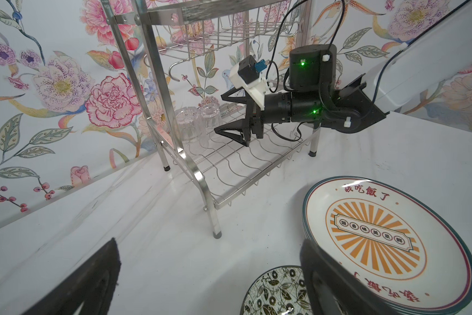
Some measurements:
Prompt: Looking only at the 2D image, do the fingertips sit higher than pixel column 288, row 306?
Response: Yep.

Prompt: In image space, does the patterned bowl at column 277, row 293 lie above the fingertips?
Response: Nope.

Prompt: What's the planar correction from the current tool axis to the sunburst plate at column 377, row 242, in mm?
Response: It's 260 millimetres to the right and 165 millimetres down in the gripper's frame.

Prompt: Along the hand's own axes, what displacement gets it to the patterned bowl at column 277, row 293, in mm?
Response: The hand-frame displacement from the fingertips to the patterned bowl at column 277, row 293 is 82 millimetres to the right, 157 millimetres down and 60 millimetres forward.

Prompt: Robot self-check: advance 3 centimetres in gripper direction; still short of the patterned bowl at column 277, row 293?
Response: yep

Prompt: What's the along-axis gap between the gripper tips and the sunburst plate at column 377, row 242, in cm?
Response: The sunburst plate at column 377, row 242 is 12.8 centimetres ahead.

